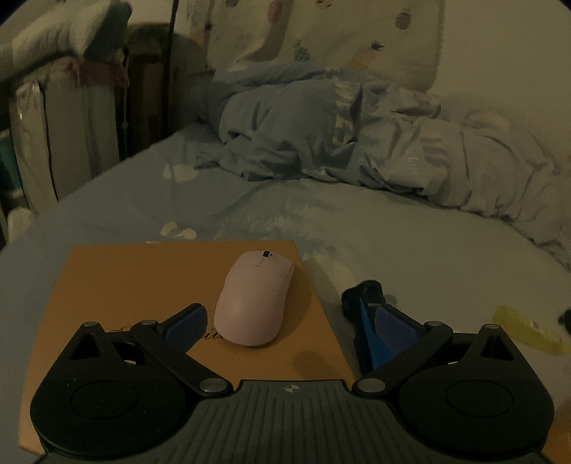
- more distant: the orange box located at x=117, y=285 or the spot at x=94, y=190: The spot at x=94, y=190.
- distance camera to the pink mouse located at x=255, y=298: 9 inches.
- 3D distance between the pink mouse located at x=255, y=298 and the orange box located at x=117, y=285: 6 inches.
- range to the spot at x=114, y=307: 9 inches.
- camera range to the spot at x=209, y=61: 38 inches.
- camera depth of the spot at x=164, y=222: 16 inches.
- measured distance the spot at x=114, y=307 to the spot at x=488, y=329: 11 inches.
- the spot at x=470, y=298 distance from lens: 13 inches.
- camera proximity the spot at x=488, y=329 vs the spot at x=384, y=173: The spot at x=488, y=329.
